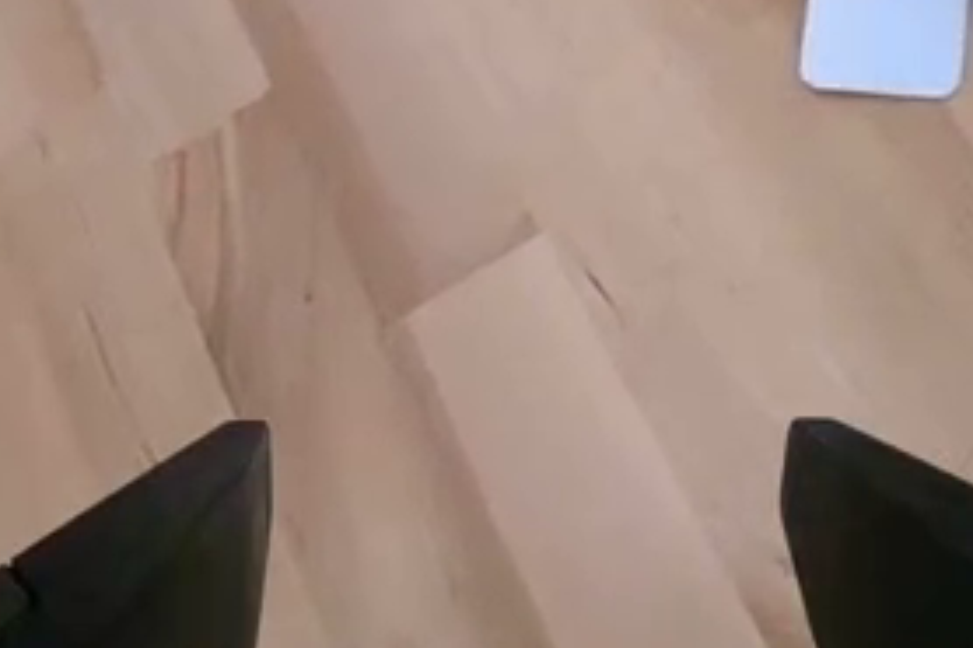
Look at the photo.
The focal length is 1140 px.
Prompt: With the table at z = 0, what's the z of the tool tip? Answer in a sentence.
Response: I'd estimate 0.154m.

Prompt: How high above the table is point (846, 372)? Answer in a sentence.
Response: Its height is 0.000m.

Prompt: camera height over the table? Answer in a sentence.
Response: It's 0.261m up.

